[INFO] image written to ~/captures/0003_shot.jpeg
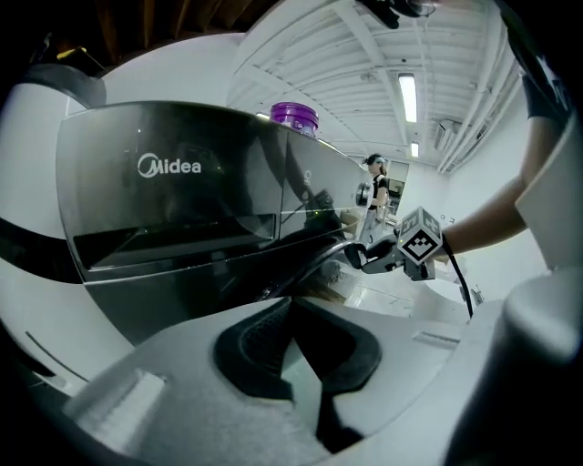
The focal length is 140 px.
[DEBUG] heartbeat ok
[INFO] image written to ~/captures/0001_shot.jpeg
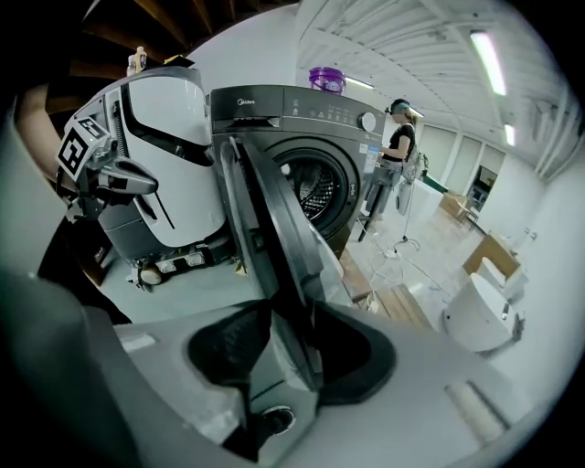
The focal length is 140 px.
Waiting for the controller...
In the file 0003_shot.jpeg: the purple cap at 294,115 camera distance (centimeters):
33.1
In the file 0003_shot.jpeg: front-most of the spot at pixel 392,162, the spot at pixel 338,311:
spot at pixel 338,311
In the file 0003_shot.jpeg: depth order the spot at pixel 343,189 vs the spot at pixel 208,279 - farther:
spot at pixel 343,189
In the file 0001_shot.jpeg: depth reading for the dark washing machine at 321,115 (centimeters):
32.7
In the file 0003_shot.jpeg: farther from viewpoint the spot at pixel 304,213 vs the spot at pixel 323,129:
spot at pixel 323,129
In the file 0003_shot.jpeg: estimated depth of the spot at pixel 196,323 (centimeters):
6.5
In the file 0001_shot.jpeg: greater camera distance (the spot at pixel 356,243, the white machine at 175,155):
spot at pixel 356,243
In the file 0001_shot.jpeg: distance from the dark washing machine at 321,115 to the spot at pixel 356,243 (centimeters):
138.9
